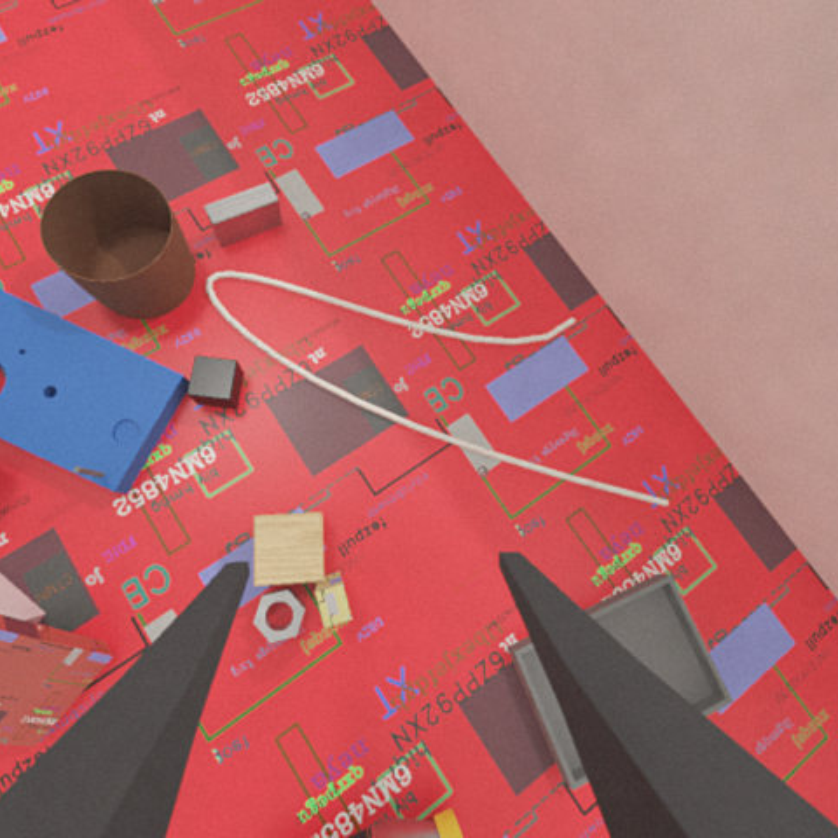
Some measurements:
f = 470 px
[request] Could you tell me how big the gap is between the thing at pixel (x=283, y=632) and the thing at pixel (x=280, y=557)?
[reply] 7 mm
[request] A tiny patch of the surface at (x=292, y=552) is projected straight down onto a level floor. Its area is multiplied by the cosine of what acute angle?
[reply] 0 deg
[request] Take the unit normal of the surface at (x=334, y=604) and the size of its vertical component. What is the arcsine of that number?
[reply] 90 deg
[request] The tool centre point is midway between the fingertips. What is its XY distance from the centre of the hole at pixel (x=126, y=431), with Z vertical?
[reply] 185 mm
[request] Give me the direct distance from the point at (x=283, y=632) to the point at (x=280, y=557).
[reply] 61 mm
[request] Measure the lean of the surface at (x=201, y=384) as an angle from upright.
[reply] 90 deg
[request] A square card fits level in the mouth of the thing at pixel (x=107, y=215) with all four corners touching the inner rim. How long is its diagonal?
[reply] 88 mm
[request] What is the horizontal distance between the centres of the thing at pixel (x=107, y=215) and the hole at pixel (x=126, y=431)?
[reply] 141 mm
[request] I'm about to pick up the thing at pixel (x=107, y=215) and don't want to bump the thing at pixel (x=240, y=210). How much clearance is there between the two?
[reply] 23 mm
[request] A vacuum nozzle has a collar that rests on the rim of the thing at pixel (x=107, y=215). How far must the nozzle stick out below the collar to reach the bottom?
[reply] 63 mm
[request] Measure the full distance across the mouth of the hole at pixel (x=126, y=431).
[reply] 19 mm
